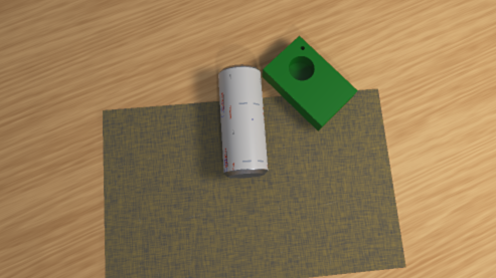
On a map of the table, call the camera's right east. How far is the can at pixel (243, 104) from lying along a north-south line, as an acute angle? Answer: 7°
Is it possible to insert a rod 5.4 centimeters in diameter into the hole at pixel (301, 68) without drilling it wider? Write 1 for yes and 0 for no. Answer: 0
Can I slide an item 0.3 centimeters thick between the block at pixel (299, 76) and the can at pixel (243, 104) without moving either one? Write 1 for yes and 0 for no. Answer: 1
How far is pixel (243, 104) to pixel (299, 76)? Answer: 10.1 centimeters
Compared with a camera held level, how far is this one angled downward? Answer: 79°
